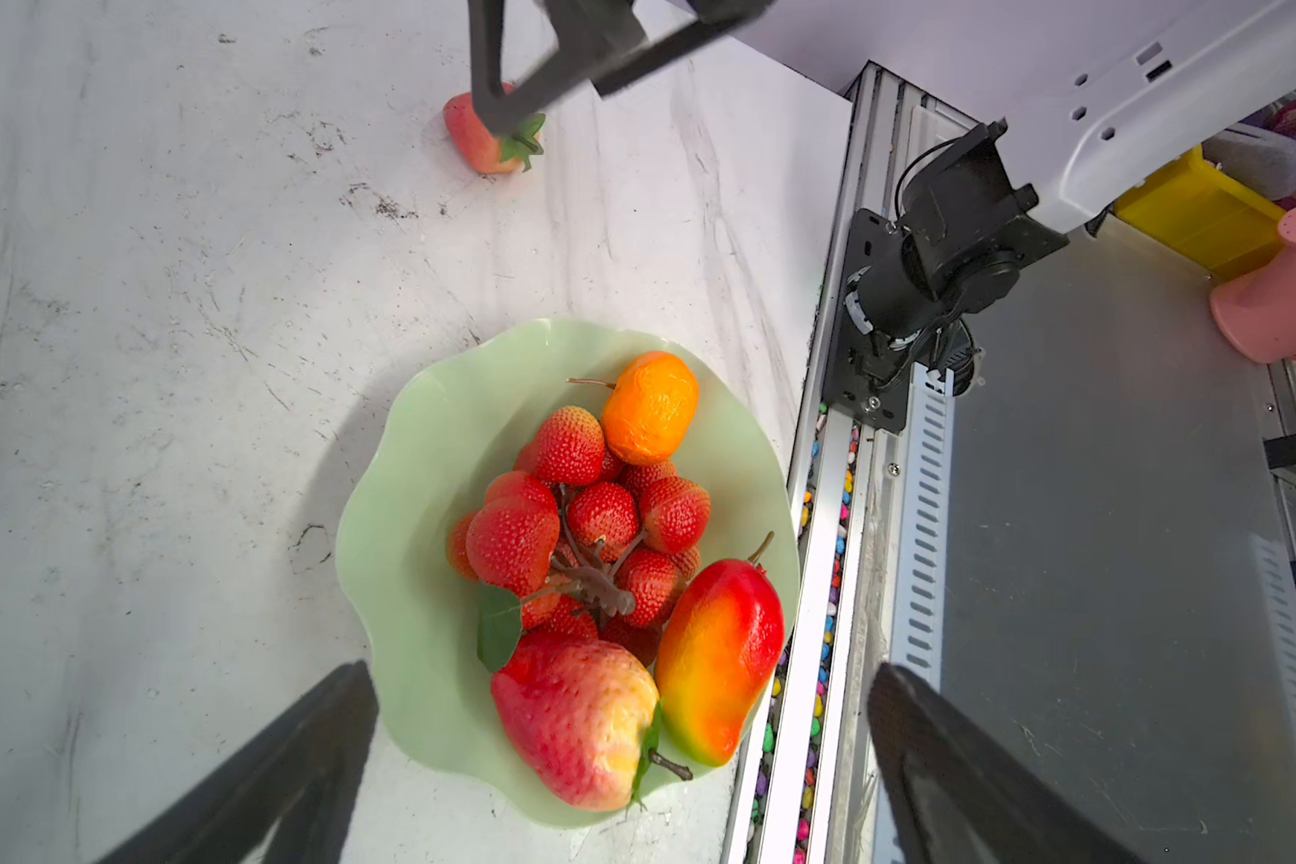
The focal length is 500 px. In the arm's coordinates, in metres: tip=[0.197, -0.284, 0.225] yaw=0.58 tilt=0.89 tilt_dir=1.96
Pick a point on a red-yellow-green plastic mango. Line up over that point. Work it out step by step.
Red-yellow-green plastic mango: pixel (722, 660)
Where the gripper would land: (552, 669)
Error right in the picture ≈ 0.072 m
Error up in the picture ≈ 0.002 m
Picture right, in the arm's axes = (cos(yaw), sin(yaw)) = (cos(0.58), sin(0.58)) = (0.836, 0.548)
Picture up, in the arm's axes = (-sin(yaw), cos(yaw)) = (-0.548, 0.836)
Move = error right × picture right + error up × picture up = 0.072 × (0.836, 0.548) + 0.002 × (-0.548, 0.836) = (0.059, 0.041) m
Target = tip + move = (0.197, -0.284) + (0.059, 0.041) = (0.256, -0.243) m
Distance to move = √(0.059² + 0.041²) = 0.072 m
Lined up before moving (within 0.02 m)? 0.072 ≥ 0.02, so no
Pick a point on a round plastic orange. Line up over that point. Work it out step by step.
Round plastic orange: pixel (649, 408)
Where the gripper would land: (552, 669)
Error right in the picture ≈ 0.042 m
Error up in the picture ≈ 0.112 m
Picture right, in the arm's axes = (cos(yaw), sin(yaw)) = (cos(0.58), sin(0.58)) = (0.836, 0.548)
Picture up, in the arm's axes = (-sin(yaw), cos(yaw)) = (-0.548, 0.836)
Move = error right × picture right + error up × picture up = 0.042 × (0.836, 0.548) + 0.112 × (-0.548, 0.836) = (-0.026, 0.117) m
Target = tip + move = (0.197, -0.284) + (-0.026, 0.117) = (0.171, -0.167) m
Distance to move = √((-0.026)² + 0.117²) = 0.120 m
Lined up before moving (within 0.02 m)? 0.120 ≥ 0.02, so no
